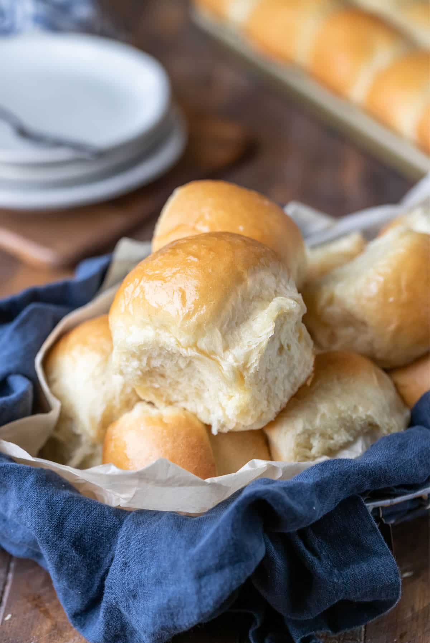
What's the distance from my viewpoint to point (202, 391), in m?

It's 0.358 m away.

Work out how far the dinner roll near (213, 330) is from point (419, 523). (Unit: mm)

Looks like 116 mm.

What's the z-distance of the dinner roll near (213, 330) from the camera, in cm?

Estimated at 33.5 cm.

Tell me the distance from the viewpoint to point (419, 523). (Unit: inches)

I'd say 14.9 in.

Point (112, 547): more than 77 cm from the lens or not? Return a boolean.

false

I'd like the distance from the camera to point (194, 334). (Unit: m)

Roughly 0.334 m.

